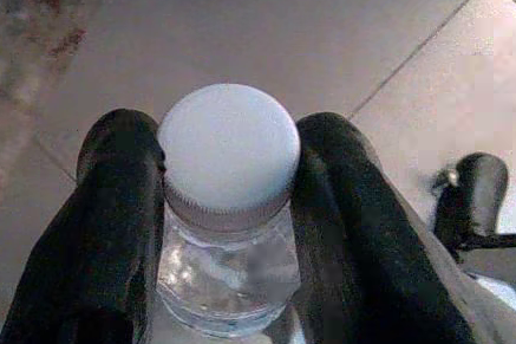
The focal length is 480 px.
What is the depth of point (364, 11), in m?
0.61
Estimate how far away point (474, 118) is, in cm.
61.2
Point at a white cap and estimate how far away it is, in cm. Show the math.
Location: (229, 138)
Opposite edges: (222, 85), (240, 230)
Apparent size = √((240 − 222)² + (230 − 85)²) = 146 px
Physical size ≈ 2.9 cm
Distance = focal length × physical size ÷ apparent size = 480 × 2.9 ÷ 146 = 9.5 cm
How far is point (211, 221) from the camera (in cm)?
8.9
